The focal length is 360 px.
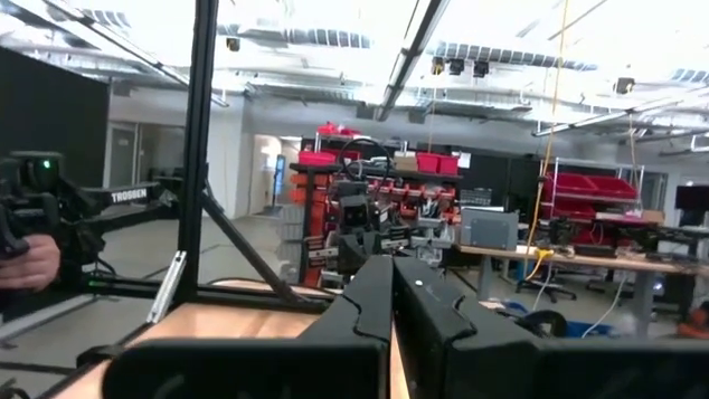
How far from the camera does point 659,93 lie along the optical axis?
13.844 ft

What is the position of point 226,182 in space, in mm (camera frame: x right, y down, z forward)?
(-1674, -219, 4730)

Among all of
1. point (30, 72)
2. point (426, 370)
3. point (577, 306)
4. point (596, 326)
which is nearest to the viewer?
point (426, 370)

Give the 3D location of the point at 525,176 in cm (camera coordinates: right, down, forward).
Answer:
(181.6, -25.1, 384.8)

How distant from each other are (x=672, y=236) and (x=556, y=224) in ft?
3.526

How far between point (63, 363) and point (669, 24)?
5.225 m

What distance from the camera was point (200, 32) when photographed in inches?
28.00

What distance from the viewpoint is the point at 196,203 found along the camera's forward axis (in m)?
0.727

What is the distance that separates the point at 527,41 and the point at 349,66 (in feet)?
6.463

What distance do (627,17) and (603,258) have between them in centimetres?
237.5

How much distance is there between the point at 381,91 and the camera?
4.684 metres

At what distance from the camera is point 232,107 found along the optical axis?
15.714 feet

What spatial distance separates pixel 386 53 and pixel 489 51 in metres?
1.044

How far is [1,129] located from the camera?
2.035 meters

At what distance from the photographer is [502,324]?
0.061 meters

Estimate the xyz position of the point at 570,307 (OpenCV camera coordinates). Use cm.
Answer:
(198.4, 99.5, 328.8)

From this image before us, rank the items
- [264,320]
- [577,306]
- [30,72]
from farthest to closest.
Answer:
[577,306], [30,72], [264,320]

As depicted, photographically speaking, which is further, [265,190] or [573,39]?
[265,190]

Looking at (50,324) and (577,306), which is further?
(577,306)

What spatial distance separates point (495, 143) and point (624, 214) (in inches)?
66.79

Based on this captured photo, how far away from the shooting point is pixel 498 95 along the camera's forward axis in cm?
451.5

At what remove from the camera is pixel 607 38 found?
352.5 cm

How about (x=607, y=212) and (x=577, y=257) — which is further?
(x=607, y=212)
